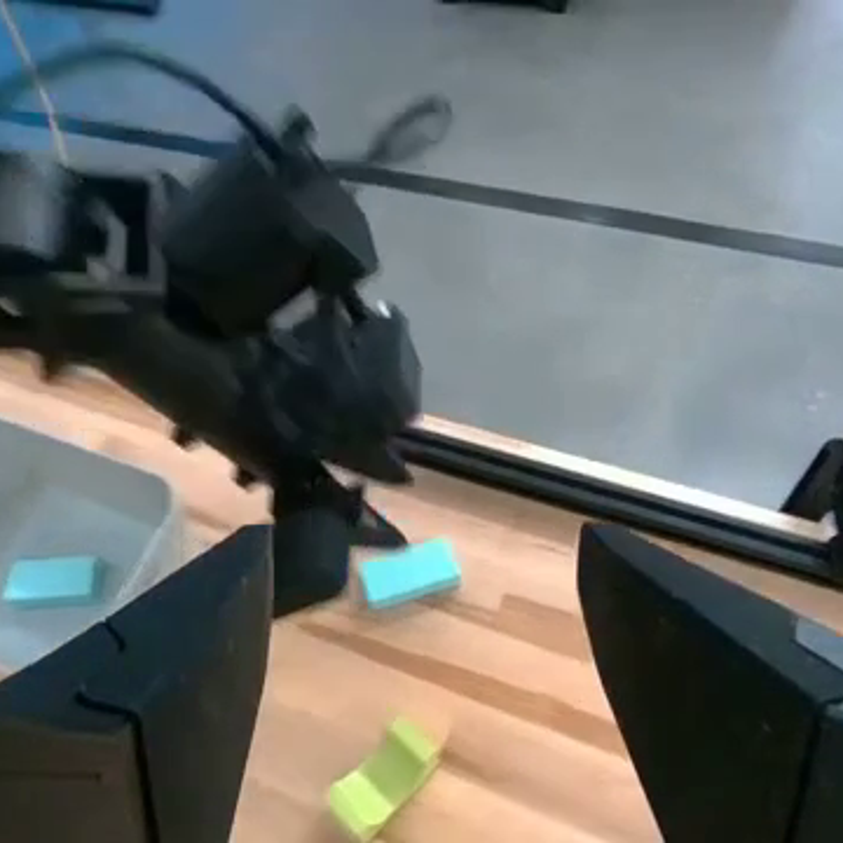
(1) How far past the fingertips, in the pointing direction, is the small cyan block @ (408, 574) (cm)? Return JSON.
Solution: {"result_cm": 33}
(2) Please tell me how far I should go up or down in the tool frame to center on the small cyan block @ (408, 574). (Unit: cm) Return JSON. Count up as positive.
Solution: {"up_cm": -21}
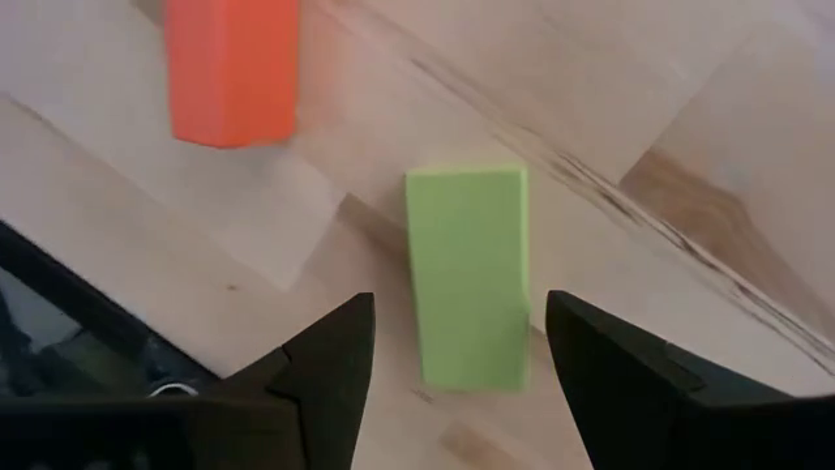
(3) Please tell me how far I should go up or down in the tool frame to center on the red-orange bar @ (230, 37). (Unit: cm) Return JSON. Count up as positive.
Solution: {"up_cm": 6}
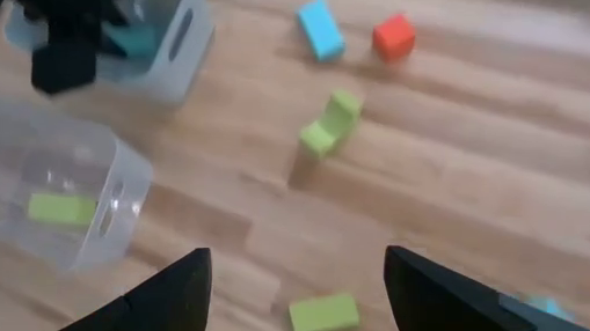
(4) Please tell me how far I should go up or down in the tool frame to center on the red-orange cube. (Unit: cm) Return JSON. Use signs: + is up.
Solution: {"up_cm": 8}
